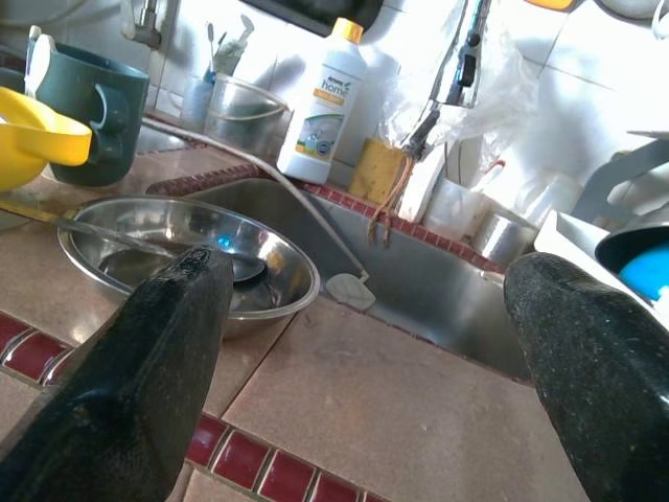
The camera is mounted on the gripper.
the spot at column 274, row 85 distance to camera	27.8 inches.
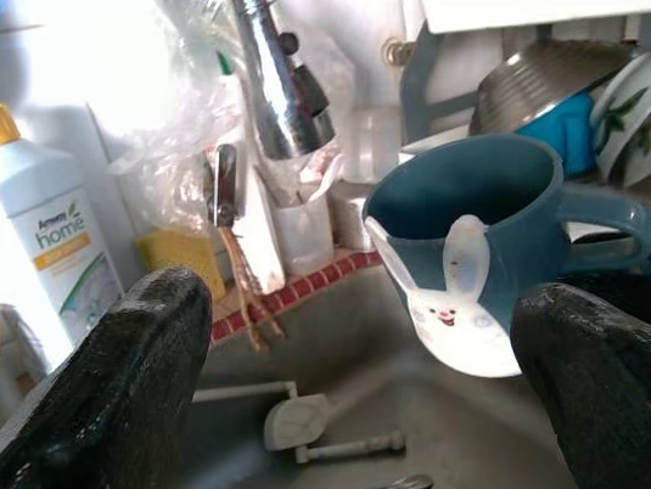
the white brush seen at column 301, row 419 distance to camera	20.0 inches.
